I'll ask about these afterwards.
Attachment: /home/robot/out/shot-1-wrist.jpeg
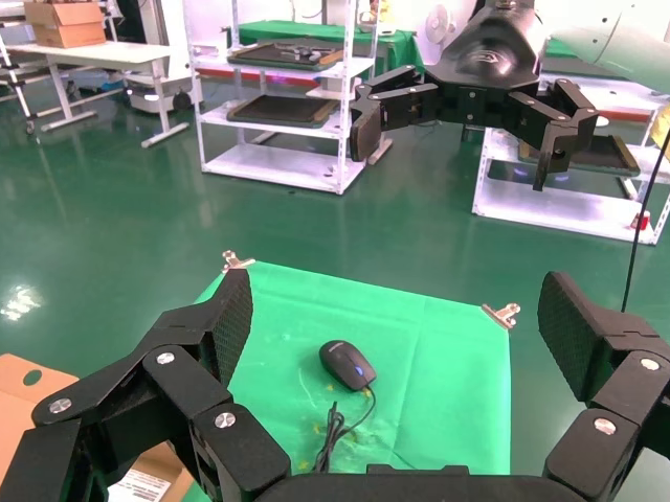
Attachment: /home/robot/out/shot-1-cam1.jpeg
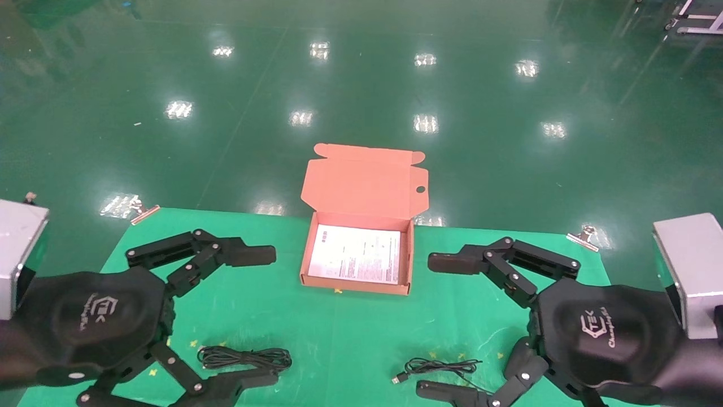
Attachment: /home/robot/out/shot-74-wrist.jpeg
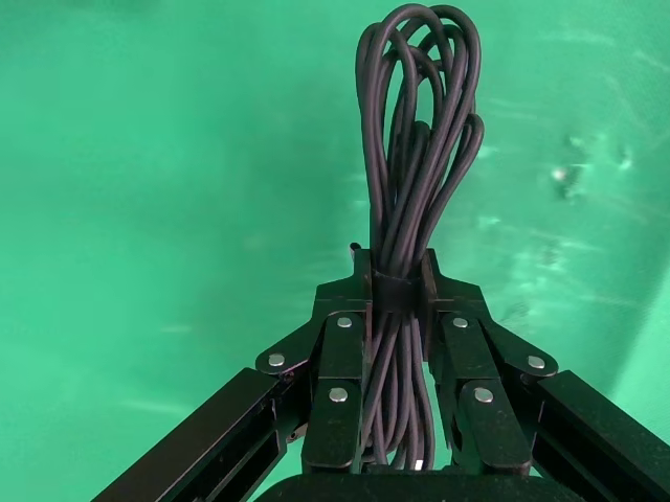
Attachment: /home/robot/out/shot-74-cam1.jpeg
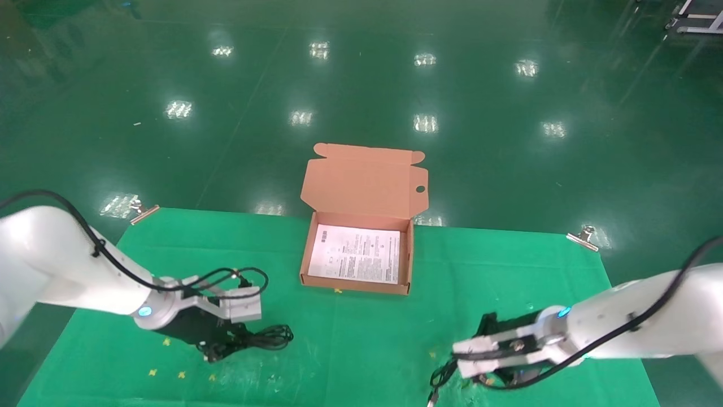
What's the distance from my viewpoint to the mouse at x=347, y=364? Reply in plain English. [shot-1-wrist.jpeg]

Looking through the camera, the mouse at x=347, y=364 is about 858 mm away.

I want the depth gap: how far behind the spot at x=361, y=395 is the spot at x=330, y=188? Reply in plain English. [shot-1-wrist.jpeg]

Measured from the camera, the spot at x=330, y=188 sits behind the spot at x=361, y=395 by 2358 mm.

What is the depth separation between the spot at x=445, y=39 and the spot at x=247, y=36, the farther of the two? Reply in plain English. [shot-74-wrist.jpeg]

The additional distance from the camera to the spot at x=247, y=36, beyond the spot at x=445, y=39, is 51 mm.

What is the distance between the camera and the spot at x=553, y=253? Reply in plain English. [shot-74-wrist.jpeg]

Along the camera's viewing axis, the spot at x=553, y=253 is 193 mm out.

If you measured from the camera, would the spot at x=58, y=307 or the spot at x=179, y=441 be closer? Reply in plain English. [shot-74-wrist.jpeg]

Of the spot at x=58, y=307 and the spot at x=179, y=441, the shallower in depth is the spot at x=179, y=441.

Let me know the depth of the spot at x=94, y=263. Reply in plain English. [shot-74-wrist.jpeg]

The z-distance from the camera to the spot at x=94, y=263 is 216 mm.

